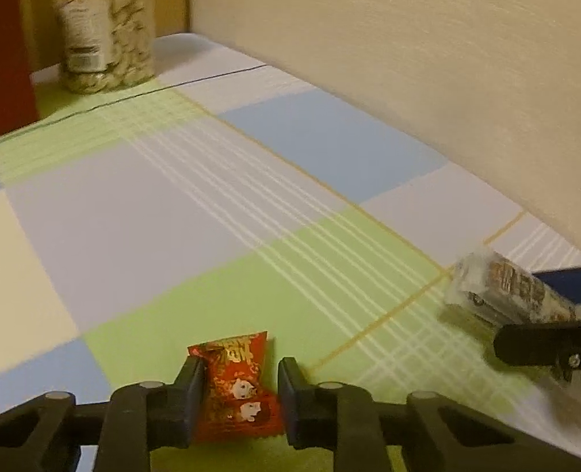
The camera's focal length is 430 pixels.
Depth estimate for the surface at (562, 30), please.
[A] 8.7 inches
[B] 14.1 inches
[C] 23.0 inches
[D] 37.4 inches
A
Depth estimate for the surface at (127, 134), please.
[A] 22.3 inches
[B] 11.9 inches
B
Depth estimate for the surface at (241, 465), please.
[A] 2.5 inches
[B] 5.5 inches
B
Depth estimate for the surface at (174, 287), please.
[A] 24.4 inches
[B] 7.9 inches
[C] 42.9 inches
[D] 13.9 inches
B
